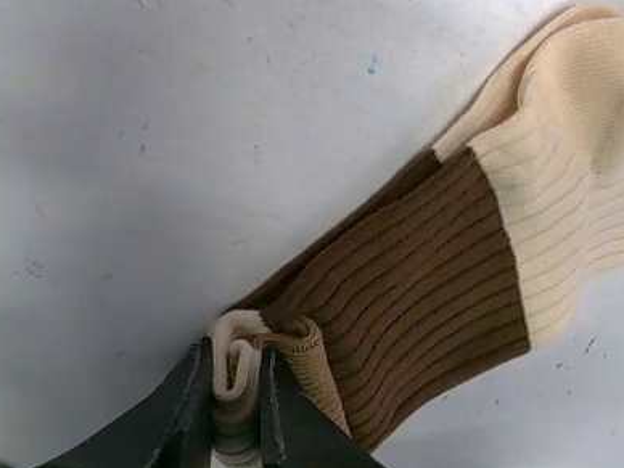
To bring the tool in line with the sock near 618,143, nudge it right.
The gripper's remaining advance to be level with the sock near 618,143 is 2.5 inches.
